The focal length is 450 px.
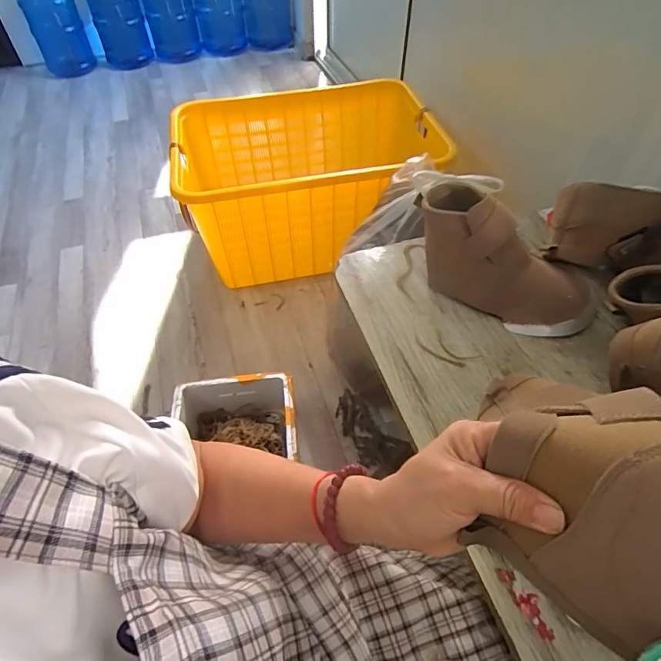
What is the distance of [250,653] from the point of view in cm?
23.5

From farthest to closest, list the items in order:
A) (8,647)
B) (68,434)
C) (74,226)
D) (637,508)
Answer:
1. (74,226)
2. (68,434)
3. (637,508)
4. (8,647)

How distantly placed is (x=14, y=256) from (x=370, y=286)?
5.360 ft

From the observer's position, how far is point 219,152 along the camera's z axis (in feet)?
5.371

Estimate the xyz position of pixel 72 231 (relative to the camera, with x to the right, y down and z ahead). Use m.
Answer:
(-1.048, -0.402, 1.818)

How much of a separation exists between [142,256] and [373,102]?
1.022 m

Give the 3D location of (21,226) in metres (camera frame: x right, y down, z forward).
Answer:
(-1.217, -0.408, 1.759)

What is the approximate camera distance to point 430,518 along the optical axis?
0.843 feet

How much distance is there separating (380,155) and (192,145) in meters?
0.671

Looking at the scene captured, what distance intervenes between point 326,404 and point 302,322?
30.2cm

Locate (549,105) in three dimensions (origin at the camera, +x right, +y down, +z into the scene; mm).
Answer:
(725, -746, 1480)

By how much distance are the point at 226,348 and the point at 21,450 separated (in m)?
1.171

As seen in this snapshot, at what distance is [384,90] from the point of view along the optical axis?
149.9 cm

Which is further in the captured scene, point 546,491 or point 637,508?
point 546,491

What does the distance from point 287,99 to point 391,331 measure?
1.225 m

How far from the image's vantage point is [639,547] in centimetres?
19.3

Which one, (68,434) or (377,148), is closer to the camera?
(68,434)

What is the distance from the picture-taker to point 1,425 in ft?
0.603

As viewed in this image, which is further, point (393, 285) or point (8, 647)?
point (393, 285)

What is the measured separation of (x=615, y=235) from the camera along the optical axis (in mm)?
618

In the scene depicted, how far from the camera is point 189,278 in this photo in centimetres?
151.3

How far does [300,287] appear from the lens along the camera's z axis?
1480mm

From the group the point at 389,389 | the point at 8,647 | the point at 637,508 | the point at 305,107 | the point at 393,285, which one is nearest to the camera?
the point at 8,647
